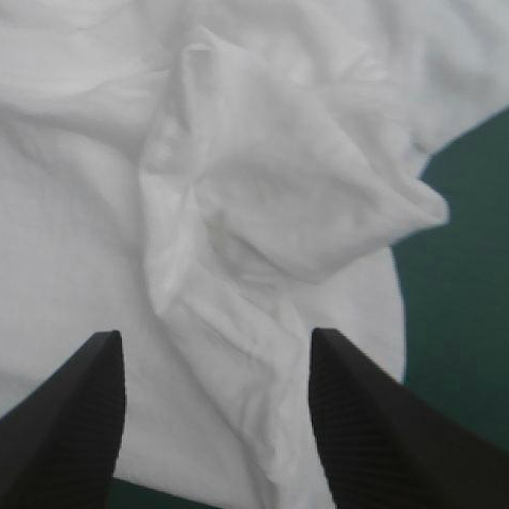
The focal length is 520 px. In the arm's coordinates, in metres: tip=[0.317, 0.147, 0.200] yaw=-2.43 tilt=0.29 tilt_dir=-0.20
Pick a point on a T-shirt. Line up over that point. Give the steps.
T-shirt: at (5, 244)
Going straight down, the gripper lands at: (249, 275)
Gap right in the picture ≈ -0.120 m
Gap up in the picture ≈ 0.005 m
Picture right, in the arm's axes = (cos(yaw), sin(yaw)) = (cos(-2.43), sin(-2.43)) = (-0.757, -0.653)
Picture up, in the arm's axes = (-sin(yaw), cos(yaw)) = (0.653, -0.757)
Move = gap right · picture right + gap up · picture up = -0.120 · (-0.757, -0.653) + 0.005 · (0.653, -0.757) = (0.094, 0.075) m
New position = tip + move = (0.317, 0.147) + (0.094, 0.075) = (0.411, 0.222) m
Length of the move = √(0.094² + 0.075²) = 0.120 m
Lined up already (within 0.02 m)? 0.120 ≥ 0.02, so no
